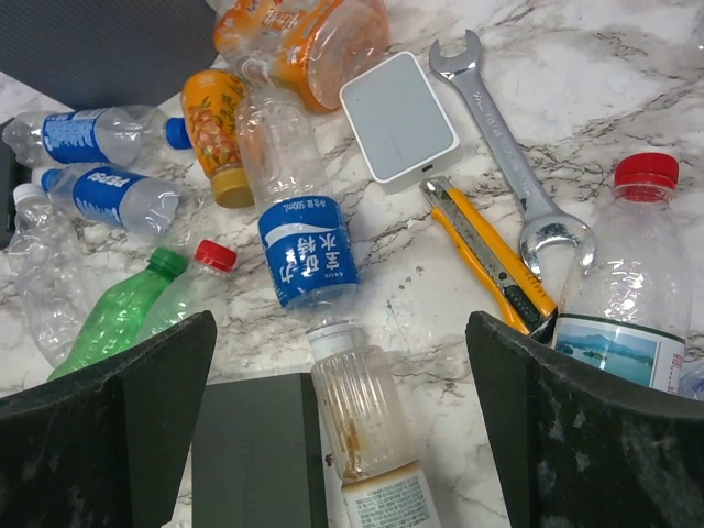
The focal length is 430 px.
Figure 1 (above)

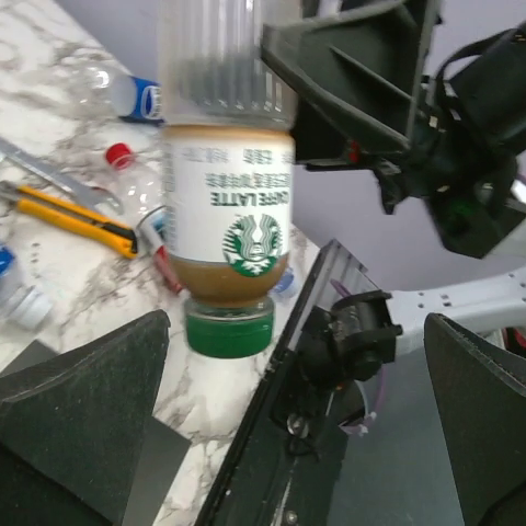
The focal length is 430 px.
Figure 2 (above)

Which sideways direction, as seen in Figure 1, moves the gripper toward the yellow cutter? Right
